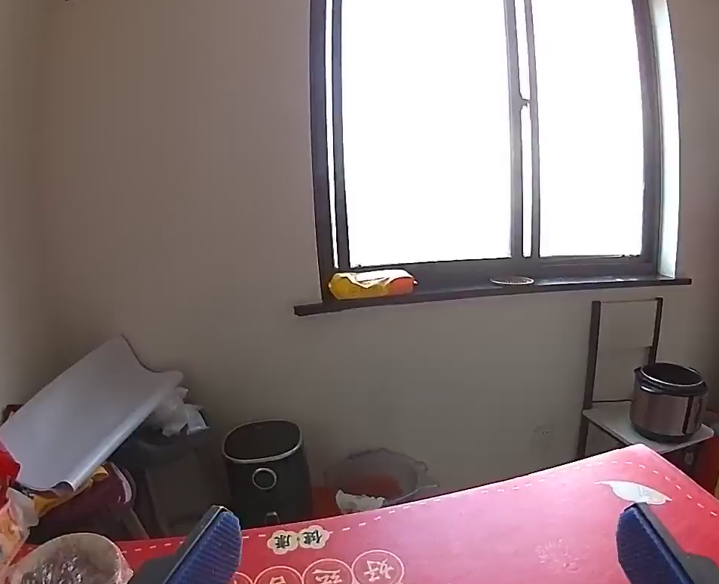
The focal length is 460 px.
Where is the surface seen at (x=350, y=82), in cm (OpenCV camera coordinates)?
(-4.8, -67.4, 138.6)

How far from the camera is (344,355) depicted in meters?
1.398

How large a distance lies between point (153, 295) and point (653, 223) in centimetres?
189.9

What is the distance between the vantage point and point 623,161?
5.337 ft

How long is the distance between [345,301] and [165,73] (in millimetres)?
889

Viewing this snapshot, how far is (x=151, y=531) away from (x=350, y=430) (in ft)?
2.297

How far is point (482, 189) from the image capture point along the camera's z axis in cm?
153.7

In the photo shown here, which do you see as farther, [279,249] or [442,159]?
[442,159]

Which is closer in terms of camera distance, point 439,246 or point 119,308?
point 119,308

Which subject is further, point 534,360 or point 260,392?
point 534,360

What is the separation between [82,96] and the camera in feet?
3.710

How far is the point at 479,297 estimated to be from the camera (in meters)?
1.442

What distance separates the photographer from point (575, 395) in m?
1.583

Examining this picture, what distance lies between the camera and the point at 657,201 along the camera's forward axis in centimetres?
165.2

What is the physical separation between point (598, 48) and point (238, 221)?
4.961ft

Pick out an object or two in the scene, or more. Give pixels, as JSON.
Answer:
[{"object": "clear bag", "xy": [59, 575]}, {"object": "bright window", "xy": [488, 123]}]

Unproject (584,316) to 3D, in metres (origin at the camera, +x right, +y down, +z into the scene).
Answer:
(0.801, 0.070, 1.529)

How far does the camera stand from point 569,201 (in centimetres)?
161.3
